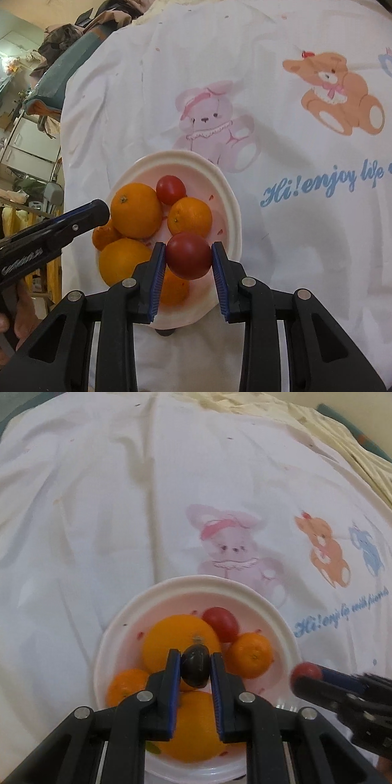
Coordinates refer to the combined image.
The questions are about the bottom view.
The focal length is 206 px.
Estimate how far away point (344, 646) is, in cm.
21.9
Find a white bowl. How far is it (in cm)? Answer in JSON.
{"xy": [280, 625], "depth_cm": 20.3}
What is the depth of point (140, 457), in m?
0.234
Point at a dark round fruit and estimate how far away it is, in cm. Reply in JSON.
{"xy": [195, 664], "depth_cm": 10.8}
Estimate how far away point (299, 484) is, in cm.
31.5
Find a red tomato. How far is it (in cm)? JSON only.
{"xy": [220, 621], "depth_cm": 18.4}
